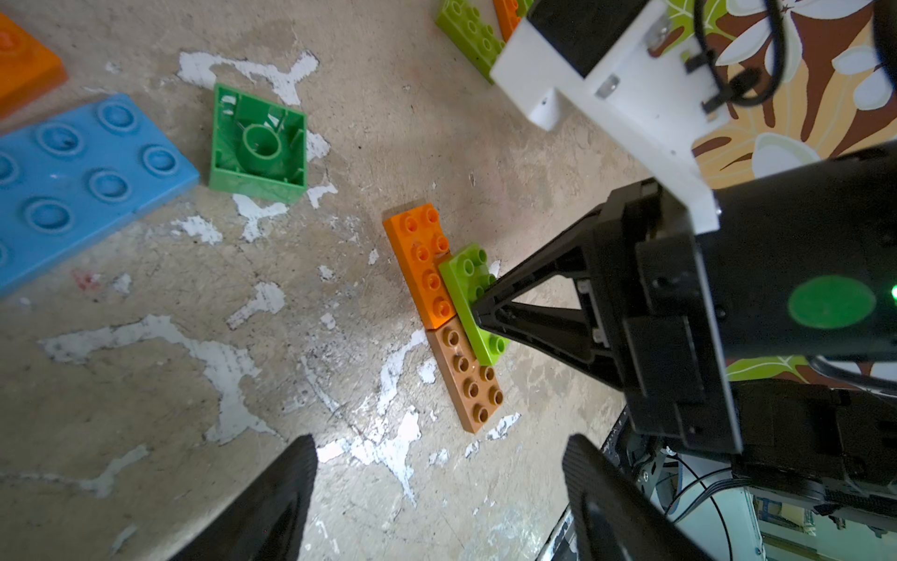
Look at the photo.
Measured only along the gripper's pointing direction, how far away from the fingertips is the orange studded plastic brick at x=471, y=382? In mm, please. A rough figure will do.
78

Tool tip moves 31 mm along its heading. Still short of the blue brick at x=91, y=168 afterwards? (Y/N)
Y

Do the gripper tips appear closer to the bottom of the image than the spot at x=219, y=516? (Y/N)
N

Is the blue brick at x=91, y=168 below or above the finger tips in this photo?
above

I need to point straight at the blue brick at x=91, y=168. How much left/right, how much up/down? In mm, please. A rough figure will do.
112 left / 72 up

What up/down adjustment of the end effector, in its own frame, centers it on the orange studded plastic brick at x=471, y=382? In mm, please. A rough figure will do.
50 down

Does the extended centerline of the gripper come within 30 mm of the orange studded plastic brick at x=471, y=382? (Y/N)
N

